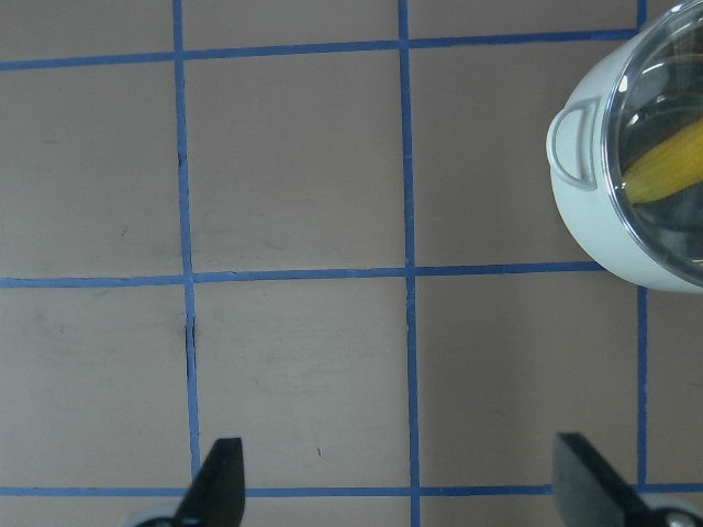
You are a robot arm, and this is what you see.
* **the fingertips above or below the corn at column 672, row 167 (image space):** below
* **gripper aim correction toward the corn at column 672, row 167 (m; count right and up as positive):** 0.264, 0.112
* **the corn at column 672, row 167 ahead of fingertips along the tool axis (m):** 0.291
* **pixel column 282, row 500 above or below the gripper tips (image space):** below
